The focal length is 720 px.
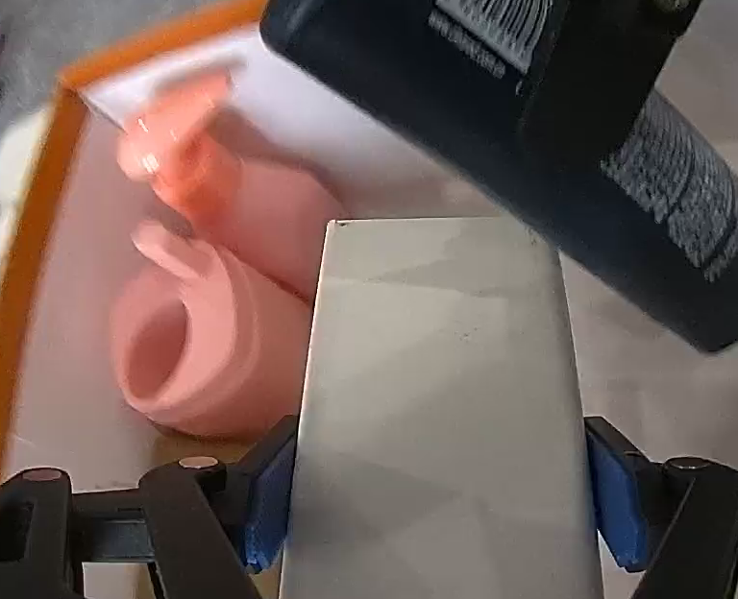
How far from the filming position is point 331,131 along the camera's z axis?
0.234 metres

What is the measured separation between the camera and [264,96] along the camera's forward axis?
21.8 centimetres

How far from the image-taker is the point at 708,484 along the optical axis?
88 millimetres

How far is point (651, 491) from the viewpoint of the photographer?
97 mm

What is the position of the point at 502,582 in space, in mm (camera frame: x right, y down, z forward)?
(21, 47, 109)

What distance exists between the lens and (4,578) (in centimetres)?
6.8

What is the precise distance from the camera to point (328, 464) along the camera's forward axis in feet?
0.414

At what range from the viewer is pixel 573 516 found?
0.112 metres

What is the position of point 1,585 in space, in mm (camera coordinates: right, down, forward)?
(-41, 31, 66)

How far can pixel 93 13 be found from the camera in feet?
4.111

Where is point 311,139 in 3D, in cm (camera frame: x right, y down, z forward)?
(-2.0, -5.4, 23.9)

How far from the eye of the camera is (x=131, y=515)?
0.091 m
